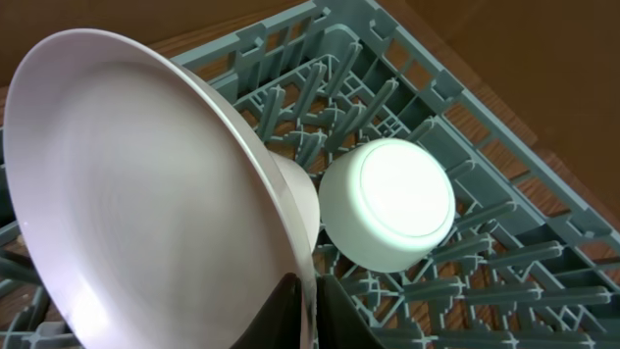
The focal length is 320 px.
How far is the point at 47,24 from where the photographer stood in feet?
0.887

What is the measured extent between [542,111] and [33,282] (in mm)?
604

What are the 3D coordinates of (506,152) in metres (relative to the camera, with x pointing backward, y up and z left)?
(-0.330, 0.023, -0.205)

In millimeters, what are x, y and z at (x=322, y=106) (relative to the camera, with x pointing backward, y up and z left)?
(-375, 80, -15)

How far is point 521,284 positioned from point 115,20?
0.441 m

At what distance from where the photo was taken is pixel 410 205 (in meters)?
0.246

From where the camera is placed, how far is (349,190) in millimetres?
242

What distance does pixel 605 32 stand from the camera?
0.366 meters

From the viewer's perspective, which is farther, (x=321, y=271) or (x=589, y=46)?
(x=589, y=46)

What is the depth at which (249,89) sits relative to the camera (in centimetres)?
33.9

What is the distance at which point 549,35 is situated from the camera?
0.405 meters

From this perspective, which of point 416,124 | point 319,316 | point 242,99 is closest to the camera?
point 319,316

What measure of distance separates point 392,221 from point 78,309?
19.6 centimetres

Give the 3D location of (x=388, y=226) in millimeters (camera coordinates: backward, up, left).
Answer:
(-235, -39, -58)

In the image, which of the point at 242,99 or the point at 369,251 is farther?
the point at 242,99

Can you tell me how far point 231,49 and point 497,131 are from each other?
262 mm

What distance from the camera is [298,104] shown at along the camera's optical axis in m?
0.325

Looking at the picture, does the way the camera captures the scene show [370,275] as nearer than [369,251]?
No

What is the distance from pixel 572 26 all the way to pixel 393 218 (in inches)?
14.26

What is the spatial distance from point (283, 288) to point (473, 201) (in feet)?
1.135

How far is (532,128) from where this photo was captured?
0.476 meters

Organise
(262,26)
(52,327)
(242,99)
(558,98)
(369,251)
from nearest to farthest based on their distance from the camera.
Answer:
(52,327)
(369,251)
(262,26)
(242,99)
(558,98)

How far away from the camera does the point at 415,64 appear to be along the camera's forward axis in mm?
352
